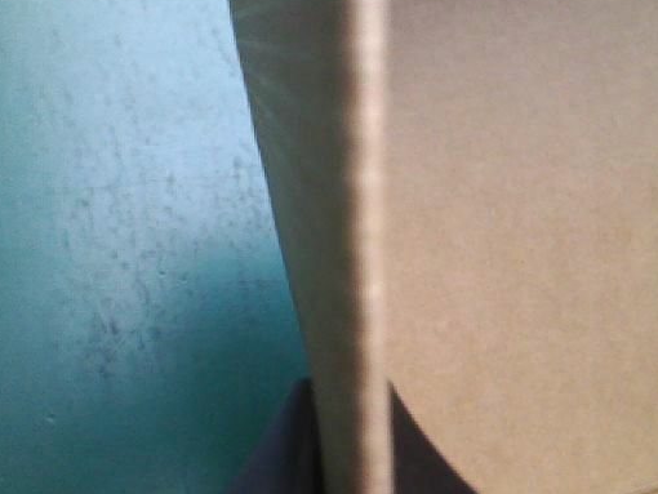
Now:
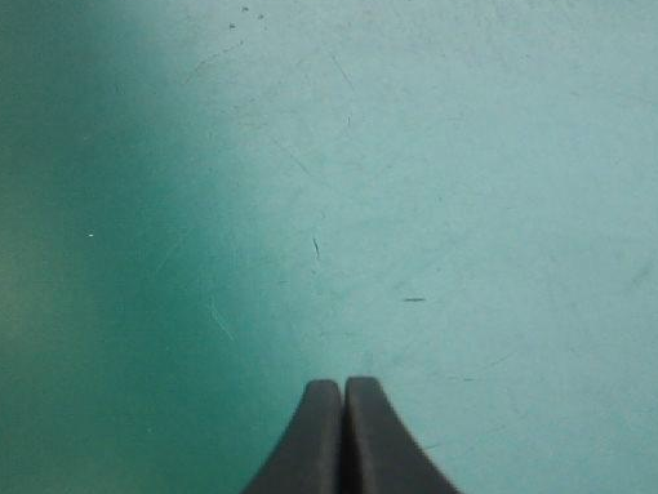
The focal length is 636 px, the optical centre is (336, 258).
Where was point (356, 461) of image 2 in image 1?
on the gripper
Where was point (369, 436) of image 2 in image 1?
on the gripper
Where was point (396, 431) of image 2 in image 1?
on the gripper
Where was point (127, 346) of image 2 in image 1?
out of view
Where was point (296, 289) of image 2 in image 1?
out of view
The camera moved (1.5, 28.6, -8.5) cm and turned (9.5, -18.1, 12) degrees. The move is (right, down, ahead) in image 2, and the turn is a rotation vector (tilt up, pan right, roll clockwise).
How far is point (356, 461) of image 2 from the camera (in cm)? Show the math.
Same point in image 1: it moves with the camera, so can't triangulate
Depth by eye ≈ 8.9 cm
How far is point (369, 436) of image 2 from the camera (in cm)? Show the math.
Same point in image 1: it moves with the camera, so can't triangulate
Depth by eye ≈ 9.3 cm
